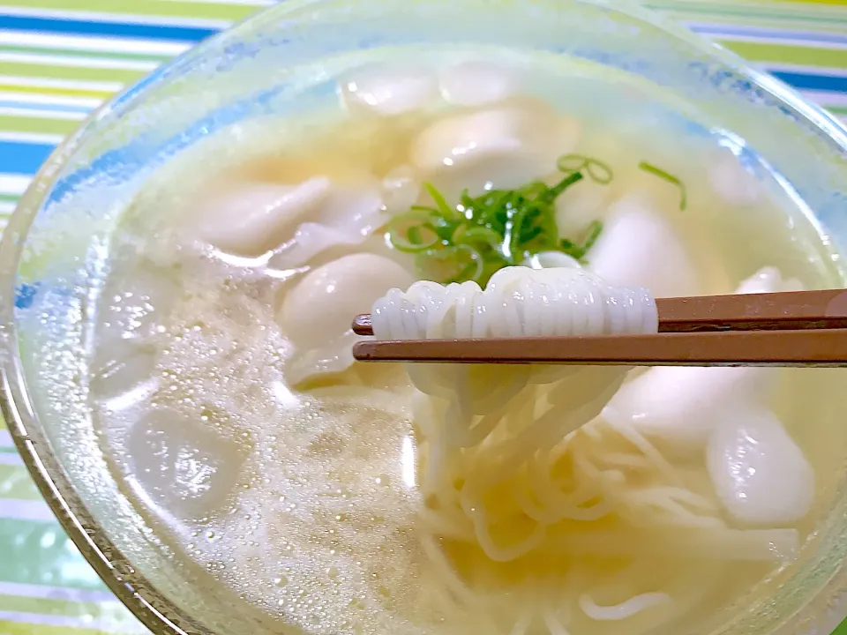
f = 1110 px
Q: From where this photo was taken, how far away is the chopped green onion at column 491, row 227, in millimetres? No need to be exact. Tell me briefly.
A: 263 mm, roughly.
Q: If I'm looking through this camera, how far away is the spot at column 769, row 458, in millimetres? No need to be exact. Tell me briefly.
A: 231 mm or so.
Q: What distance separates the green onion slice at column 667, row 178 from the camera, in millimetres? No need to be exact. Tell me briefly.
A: Roughly 279 mm from the viewpoint.
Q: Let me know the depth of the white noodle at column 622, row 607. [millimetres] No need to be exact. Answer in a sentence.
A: The camera is 220 mm from the white noodle at column 622, row 607.
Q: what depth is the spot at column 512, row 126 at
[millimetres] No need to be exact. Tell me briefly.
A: About 280 mm.
